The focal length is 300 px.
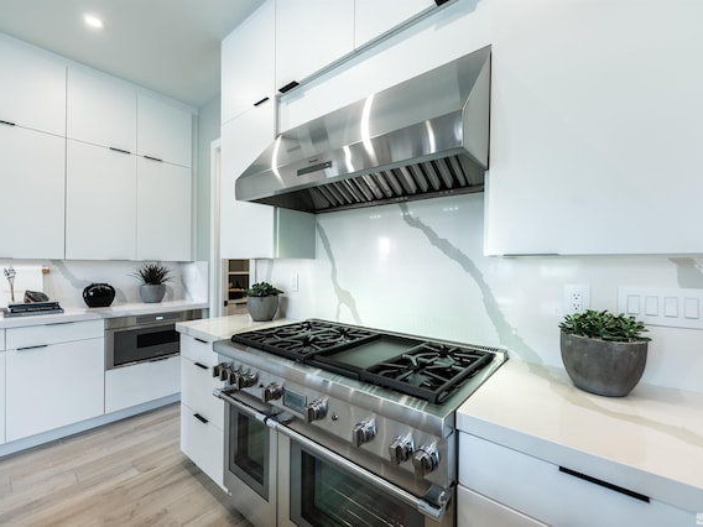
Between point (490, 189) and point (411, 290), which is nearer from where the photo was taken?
point (490, 189)

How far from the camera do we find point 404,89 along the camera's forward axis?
3.87 feet

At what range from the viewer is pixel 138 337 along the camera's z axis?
265 cm

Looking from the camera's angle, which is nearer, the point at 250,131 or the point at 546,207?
the point at 546,207

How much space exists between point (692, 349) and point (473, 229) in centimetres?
78

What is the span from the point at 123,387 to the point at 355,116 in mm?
2863

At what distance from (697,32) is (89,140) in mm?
3691

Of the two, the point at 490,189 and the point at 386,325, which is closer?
the point at 490,189

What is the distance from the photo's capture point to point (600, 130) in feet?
2.75

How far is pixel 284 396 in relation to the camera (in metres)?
1.21

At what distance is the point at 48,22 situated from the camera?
2.16m

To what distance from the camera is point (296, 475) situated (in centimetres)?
118

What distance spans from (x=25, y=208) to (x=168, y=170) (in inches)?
45.2

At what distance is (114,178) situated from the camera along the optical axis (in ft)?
9.15

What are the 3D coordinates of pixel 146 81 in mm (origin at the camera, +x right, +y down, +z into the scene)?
(-1935, -1727, 2873)

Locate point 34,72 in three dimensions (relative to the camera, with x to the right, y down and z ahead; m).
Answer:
(-2.50, -1.51, 2.39)

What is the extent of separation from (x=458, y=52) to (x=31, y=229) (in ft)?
10.5

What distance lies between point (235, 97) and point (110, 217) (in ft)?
5.71

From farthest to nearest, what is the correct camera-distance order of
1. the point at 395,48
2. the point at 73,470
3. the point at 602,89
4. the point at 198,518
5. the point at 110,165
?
the point at 110,165
the point at 73,470
the point at 198,518
the point at 395,48
the point at 602,89

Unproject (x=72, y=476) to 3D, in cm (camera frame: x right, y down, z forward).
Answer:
(-174, 133, 189)

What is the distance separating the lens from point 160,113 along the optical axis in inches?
120

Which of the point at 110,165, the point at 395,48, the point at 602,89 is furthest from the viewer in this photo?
the point at 110,165

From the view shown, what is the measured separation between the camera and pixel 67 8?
203 centimetres
